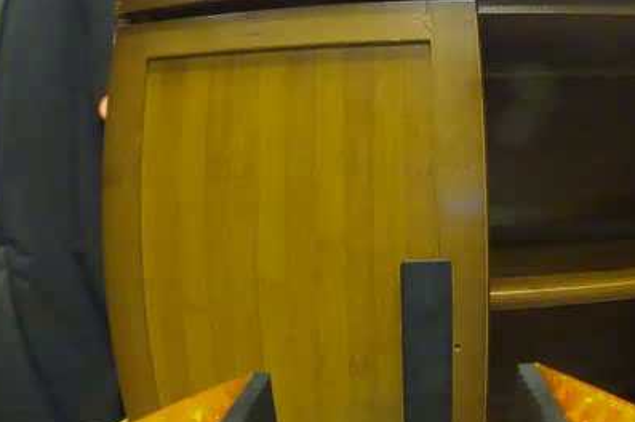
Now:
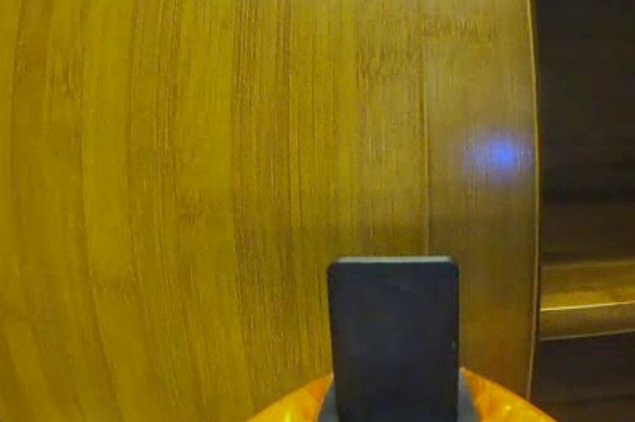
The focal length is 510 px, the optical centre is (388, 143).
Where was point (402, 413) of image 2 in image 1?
[428, 329]
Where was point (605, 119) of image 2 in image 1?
[568, 183]
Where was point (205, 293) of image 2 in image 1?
[327, 288]
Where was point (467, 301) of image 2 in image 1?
[456, 288]
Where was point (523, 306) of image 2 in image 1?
[482, 291]
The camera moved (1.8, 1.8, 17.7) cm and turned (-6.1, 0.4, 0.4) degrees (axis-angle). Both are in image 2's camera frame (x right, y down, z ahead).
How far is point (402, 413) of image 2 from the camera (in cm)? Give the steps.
In image 1: (428, 329)
Lens distortion: too large to triangulate
Depth ≈ 10.5 cm
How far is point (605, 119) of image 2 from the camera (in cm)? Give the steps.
In image 1: (568, 183)
Lens distortion: too large to triangulate
Depth ≈ 49.4 cm
